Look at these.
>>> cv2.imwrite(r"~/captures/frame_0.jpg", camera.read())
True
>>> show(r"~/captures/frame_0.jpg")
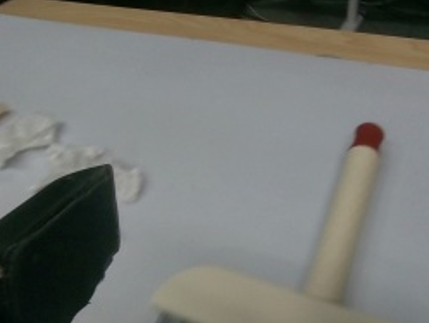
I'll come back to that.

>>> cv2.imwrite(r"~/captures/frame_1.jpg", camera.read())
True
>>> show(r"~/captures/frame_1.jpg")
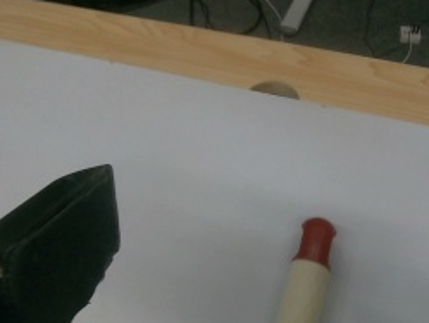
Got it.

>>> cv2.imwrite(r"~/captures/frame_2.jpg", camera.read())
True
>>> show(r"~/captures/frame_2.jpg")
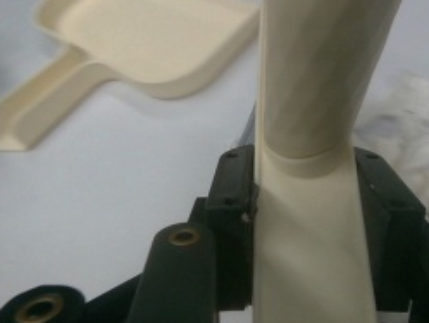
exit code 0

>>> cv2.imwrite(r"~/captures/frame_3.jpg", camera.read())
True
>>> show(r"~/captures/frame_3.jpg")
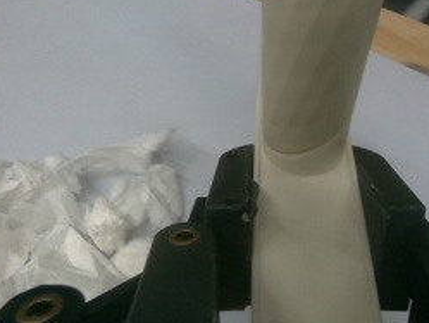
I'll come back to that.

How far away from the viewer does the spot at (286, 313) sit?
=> approx. 73 millimeters
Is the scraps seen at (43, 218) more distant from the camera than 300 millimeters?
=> no
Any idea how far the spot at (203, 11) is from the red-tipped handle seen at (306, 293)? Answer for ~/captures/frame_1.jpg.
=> approx. 1517 millimeters
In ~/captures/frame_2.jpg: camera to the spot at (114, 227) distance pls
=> approx. 202 millimeters
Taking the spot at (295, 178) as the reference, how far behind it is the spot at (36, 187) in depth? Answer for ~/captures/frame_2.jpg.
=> approx. 142 millimeters
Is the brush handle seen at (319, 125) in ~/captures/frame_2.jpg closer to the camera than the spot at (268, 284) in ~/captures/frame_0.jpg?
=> yes
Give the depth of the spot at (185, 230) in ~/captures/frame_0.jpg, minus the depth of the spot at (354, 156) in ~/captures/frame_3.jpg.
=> 151 millimeters
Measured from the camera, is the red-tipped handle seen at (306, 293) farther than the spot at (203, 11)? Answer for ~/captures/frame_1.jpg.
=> no
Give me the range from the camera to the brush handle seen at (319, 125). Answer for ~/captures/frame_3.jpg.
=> approx. 81 millimeters
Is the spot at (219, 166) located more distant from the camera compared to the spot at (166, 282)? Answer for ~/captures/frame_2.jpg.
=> yes
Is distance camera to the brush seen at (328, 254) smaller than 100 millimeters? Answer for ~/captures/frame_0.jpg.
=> no
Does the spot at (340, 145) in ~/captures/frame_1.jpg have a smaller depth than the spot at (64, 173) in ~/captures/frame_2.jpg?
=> no
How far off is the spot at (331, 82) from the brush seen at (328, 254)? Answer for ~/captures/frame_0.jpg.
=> approx. 186 millimeters
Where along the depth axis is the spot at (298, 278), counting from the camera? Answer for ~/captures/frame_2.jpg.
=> approx. 76 millimeters
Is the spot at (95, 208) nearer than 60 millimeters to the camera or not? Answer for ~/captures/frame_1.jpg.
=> no
